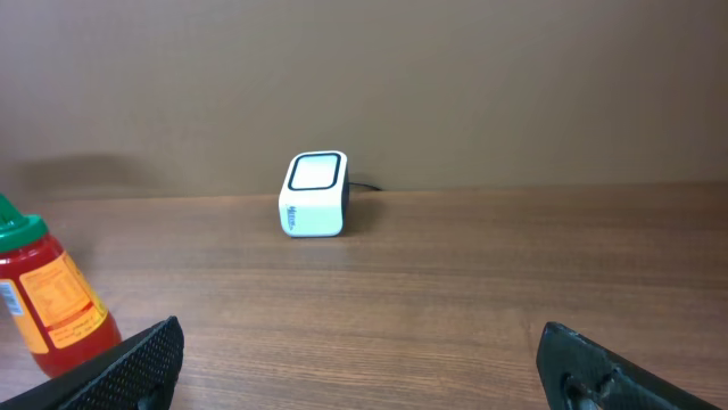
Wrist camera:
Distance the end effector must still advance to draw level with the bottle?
15.9 centimetres along the approach axis.

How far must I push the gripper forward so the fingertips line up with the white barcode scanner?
It's 39.7 centimetres.

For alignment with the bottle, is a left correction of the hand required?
yes

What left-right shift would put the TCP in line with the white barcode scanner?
Should be 6.6 centimetres to the left.

